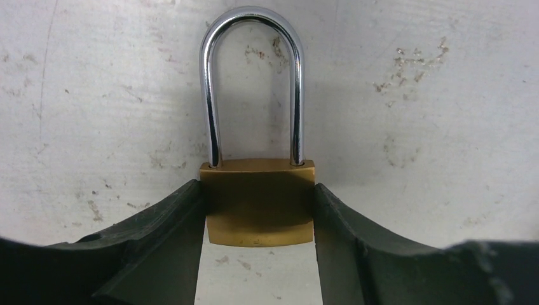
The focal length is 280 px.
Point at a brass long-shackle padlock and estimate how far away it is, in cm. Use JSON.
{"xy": [257, 189], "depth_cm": 13.3}
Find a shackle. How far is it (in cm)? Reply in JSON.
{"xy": [253, 14], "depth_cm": 11.5}
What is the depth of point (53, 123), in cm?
13.1
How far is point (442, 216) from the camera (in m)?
0.18
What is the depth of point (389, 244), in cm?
6.8
